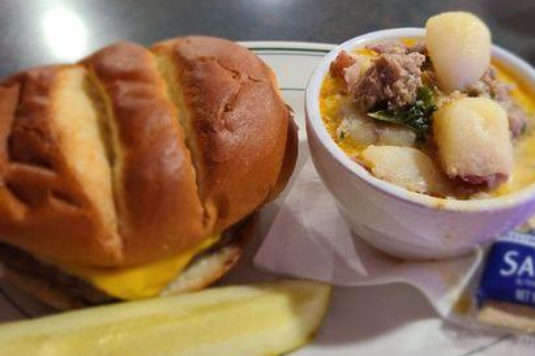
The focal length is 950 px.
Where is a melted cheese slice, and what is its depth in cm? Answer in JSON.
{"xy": [138, 275], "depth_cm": 35.0}
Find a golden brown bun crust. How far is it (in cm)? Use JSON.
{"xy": [146, 158], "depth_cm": 34.4}
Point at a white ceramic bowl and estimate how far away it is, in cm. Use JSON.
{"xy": [418, 210], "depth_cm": 34.1}
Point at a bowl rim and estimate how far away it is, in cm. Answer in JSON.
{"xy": [427, 200], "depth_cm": 33.8}
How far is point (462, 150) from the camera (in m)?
0.342
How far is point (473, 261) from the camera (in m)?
0.389
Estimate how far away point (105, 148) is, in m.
0.352
